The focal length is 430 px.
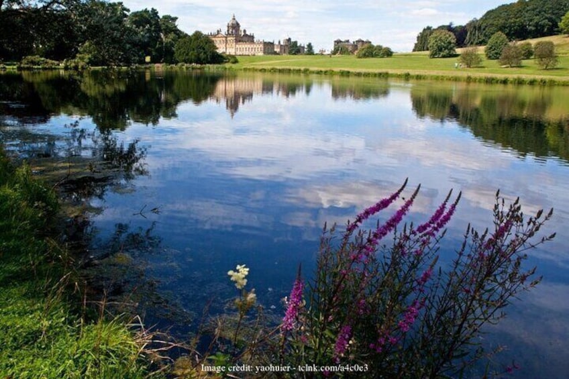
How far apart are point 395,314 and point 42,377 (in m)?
3.43

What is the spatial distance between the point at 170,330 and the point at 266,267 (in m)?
2.87

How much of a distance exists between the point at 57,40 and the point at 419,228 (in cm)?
1805

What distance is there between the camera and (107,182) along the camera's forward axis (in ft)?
46.5

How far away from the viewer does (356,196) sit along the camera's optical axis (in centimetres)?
1430

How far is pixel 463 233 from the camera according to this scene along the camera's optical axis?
38.1 feet

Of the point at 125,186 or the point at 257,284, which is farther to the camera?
the point at 125,186

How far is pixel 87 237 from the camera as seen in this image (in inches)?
384

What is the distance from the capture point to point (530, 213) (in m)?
13.3

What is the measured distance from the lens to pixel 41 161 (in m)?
15.9

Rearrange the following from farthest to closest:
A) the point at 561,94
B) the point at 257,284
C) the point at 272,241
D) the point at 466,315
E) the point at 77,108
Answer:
the point at 561,94 > the point at 77,108 > the point at 272,241 > the point at 257,284 > the point at 466,315

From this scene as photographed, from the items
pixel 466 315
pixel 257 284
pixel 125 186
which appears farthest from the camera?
pixel 125 186

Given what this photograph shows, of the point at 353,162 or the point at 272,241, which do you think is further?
the point at 353,162

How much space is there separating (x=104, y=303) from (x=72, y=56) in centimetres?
1667

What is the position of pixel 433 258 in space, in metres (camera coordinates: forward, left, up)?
(9.73, -3.34, -1.56)

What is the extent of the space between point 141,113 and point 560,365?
98.5 ft

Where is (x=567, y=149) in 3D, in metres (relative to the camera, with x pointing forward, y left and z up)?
(24.20, -15.87, 2.25)

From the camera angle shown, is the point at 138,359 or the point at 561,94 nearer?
the point at 138,359

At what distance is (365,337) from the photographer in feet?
15.0

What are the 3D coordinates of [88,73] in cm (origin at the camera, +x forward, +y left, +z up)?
(7681, 3487, 2063)

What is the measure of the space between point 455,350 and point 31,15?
63.4ft

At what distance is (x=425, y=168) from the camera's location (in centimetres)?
1858

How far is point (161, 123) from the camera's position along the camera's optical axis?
28266 mm
